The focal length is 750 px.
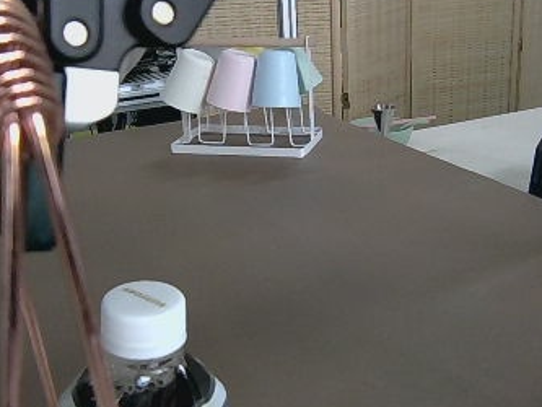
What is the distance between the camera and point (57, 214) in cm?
16.9

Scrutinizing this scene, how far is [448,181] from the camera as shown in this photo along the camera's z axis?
3.358ft

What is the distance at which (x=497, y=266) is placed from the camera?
0.770 m

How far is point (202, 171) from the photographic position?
113.8cm

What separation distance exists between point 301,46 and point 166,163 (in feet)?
0.927

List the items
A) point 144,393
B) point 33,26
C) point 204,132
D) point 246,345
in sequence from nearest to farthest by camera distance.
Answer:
1. point 33,26
2. point 144,393
3. point 246,345
4. point 204,132

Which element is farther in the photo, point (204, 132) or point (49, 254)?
point (204, 132)

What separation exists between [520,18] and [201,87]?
1.600m

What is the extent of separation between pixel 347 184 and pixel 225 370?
474 millimetres

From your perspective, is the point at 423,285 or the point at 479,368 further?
the point at 423,285

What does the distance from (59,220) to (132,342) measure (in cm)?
10.5

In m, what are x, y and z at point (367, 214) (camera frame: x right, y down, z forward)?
(0.120, 0.013, 0.932)

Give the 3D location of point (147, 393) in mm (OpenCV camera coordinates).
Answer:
(-44, 68, 269)

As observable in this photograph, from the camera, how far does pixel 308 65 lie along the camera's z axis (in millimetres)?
1206

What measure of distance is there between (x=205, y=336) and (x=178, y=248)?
0.685 ft

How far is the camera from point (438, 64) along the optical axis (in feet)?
7.733

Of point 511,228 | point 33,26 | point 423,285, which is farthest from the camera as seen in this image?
point 511,228

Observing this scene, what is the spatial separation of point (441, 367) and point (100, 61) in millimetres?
484

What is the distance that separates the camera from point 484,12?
7.765 ft

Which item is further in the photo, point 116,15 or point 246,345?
point 246,345

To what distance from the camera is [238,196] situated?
102.5cm

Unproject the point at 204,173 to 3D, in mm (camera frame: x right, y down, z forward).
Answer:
(-99, -45, 1128)

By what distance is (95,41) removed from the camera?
0.184 m
